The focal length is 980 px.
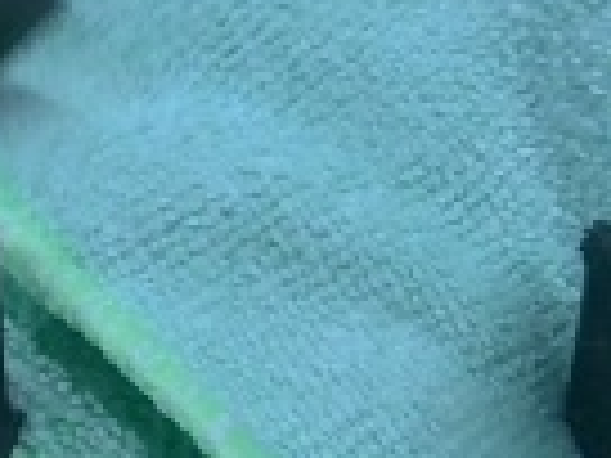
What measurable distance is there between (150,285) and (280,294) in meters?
0.01

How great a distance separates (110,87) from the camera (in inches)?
4.17

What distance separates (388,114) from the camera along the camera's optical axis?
0.10 m

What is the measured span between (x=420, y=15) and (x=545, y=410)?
4.5cm

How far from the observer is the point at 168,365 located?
0.09m

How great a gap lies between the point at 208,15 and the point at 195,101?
0.01 meters

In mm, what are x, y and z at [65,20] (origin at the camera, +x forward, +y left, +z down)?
(113, 28, -25)

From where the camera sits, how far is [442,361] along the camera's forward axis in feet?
0.31

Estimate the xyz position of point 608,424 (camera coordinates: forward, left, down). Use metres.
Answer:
(0.087, -0.026, 0.017)

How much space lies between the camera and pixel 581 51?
0.11m

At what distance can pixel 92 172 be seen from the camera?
99 mm

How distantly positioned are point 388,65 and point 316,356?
3.4 centimetres

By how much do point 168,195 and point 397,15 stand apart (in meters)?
0.03

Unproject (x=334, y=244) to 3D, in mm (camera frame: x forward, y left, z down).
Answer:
(97, -3, 2)

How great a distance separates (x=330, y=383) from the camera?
91 millimetres

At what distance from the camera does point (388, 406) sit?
3.57 inches

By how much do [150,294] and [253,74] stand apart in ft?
0.09

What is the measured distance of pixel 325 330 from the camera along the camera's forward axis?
0.09 m
